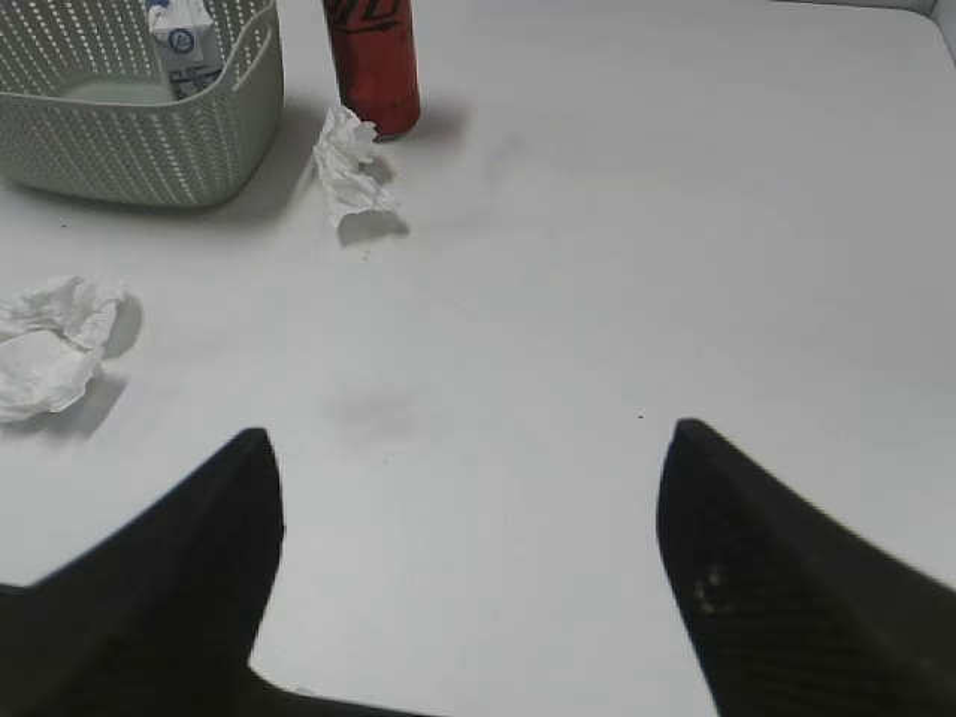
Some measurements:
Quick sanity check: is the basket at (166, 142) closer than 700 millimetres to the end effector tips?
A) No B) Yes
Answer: B
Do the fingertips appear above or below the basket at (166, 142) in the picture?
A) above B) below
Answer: B
